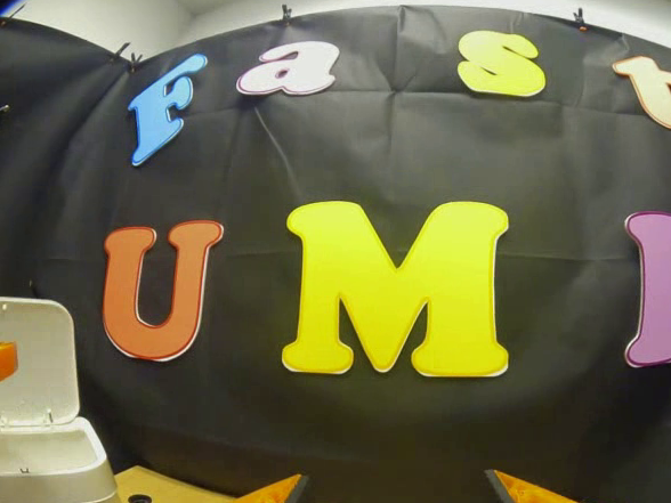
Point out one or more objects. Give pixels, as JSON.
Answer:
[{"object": "white desktop bin", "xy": [34, 487]}]

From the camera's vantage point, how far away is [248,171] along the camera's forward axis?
0.694m

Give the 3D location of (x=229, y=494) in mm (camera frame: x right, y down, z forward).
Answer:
(-249, 541, 576)

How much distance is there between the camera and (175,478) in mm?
607

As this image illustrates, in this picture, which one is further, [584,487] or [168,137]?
[168,137]

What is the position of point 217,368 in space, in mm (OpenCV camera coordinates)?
(-216, 223, 593)

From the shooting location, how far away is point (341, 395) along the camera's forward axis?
532 millimetres

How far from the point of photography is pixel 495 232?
546mm

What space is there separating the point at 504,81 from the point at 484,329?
2.017 ft

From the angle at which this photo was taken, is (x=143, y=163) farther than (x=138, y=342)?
Yes

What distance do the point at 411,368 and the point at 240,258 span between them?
0.363 meters

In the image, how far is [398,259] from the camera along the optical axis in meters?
0.569

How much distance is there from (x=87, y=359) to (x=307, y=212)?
600 mm

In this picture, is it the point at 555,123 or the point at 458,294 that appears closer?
the point at 458,294

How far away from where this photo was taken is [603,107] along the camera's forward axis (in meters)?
0.612

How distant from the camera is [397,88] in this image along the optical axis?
70.3cm

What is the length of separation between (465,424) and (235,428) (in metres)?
0.398

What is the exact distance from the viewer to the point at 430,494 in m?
0.483
